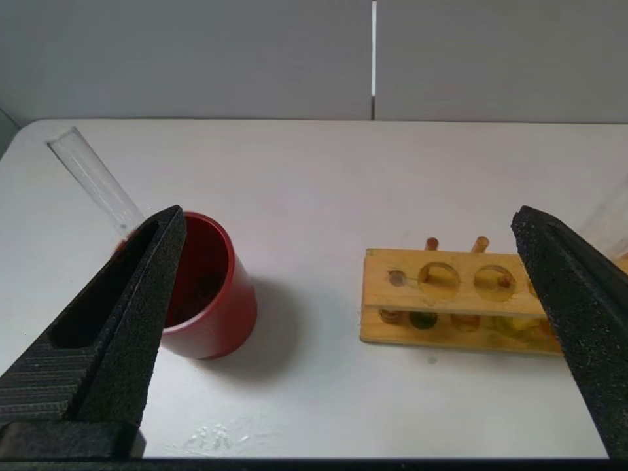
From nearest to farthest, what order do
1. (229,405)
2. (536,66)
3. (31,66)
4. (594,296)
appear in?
(594,296) → (229,405) → (536,66) → (31,66)

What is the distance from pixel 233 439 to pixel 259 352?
61 mm

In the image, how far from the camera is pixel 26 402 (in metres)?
0.06

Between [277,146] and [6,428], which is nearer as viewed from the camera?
[6,428]

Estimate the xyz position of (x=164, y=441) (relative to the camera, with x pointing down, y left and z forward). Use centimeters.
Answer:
(14.5, 10.5, 29.6)

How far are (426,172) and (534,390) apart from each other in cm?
19.7

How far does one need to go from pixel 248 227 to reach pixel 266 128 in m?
0.12

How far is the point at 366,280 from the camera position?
0.25m

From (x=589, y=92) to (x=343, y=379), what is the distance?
321 mm

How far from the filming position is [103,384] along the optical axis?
0.07 meters

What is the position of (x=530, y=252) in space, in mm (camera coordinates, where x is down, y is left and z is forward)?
(5, -57, 110)

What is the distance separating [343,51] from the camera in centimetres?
35.3

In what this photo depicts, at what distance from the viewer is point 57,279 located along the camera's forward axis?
14.57 inches

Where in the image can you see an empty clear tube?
[96,180]

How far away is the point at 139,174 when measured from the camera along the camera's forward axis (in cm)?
42.0

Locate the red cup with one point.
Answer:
(215, 294)

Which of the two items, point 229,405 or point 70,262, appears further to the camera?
point 70,262

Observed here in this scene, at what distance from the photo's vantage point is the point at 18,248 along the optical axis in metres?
0.39

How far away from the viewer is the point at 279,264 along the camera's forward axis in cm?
35.5
